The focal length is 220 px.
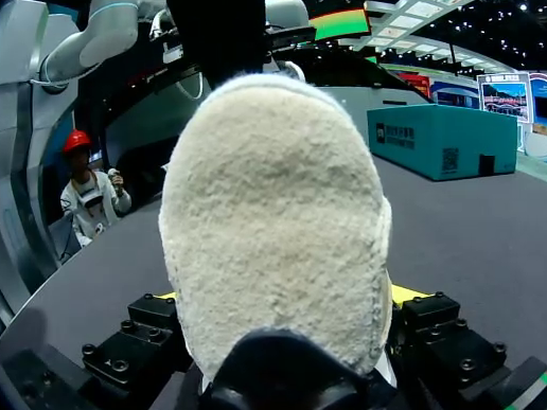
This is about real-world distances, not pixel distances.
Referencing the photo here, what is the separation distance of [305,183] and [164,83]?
16.8cm

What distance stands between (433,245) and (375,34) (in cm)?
693.6

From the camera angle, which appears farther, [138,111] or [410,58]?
[410,58]

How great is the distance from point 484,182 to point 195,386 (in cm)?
50.4

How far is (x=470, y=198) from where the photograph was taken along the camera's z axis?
0.238m

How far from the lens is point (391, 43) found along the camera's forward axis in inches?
175.29

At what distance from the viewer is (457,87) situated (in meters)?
4.216

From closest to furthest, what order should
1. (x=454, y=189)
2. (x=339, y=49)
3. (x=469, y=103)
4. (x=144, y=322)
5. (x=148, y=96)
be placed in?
1. (x=144, y=322)
2. (x=454, y=189)
3. (x=339, y=49)
4. (x=148, y=96)
5. (x=469, y=103)

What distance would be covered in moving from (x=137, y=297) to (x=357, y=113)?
2.674 m

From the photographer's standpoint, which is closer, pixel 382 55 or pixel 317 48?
pixel 317 48

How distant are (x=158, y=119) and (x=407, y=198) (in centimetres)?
292.1

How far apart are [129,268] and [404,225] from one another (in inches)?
12.31

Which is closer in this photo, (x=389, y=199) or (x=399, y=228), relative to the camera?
(x=399, y=228)

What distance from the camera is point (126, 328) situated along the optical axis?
6.2 centimetres

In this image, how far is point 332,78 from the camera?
225.0cm

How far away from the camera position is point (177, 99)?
2356 millimetres

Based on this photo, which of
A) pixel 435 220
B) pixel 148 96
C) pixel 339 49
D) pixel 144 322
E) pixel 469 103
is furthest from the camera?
pixel 469 103

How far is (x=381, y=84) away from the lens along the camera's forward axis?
7.135ft

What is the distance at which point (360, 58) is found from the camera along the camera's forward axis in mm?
2101

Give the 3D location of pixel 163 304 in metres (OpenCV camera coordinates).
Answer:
(-0.046, 0.041, 0.079)

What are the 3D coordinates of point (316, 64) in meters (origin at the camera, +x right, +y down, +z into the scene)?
(0.467, -1.640, 2.209)

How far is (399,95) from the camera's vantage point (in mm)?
2183

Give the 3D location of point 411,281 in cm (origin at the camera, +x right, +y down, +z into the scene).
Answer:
(10.1, 5.7, 13.7)
